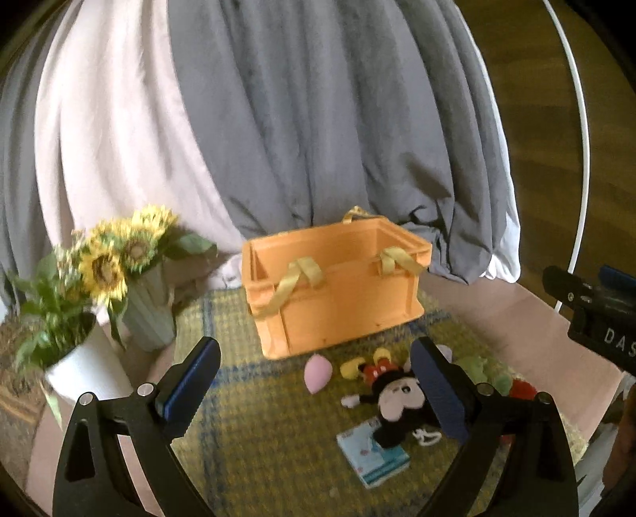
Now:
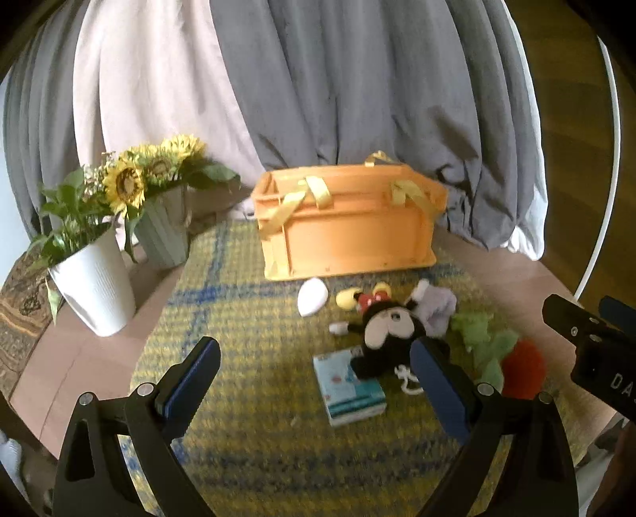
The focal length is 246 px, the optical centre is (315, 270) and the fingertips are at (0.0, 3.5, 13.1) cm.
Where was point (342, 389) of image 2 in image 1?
[371, 460]
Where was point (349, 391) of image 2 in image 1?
[378, 460]
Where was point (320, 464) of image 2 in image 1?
out of view
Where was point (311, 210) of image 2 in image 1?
[306, 291]
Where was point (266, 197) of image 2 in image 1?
[258, 283]
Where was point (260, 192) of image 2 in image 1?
[250, 276]
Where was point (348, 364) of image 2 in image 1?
[371, 436]
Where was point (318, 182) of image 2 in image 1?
[309, 263]
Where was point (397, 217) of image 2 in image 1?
[387, 282]
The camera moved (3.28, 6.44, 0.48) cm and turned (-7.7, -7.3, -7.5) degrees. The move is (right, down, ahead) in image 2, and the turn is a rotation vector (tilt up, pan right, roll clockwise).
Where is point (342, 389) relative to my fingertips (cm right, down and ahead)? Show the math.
Match in image 1: (371, 460)
Lens distortion: too large to triangulate
Estimated depth ≈ 19.6 cm
Right of the camera ≈ 2.3 cm
Down from the camera ≈ 10.5 cm
From the fingertips = (right, down, depth) - fingertips = (2.3, 10.5, 19.6) - (0.0, 3.5, 13.1) = (2.3, 7.0, 6.5) cm
Between the fingers? no
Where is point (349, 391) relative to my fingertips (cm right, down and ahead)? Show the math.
Match in image 1: (378, 460)
Lens distortion: too large to triangulate
Estimated depth ≈ 19.4 cm
Right of the camera ≈ 3.0 cm
Down from the camera ≈ 10.6 cm
From the fingertips = (right, down, depth) - fingertips = (3.0, 10.6, 19.4) - (0.0, 3.5, 13.1) = (3.0, 7.1, 6.3) cm
Between the fingers? no
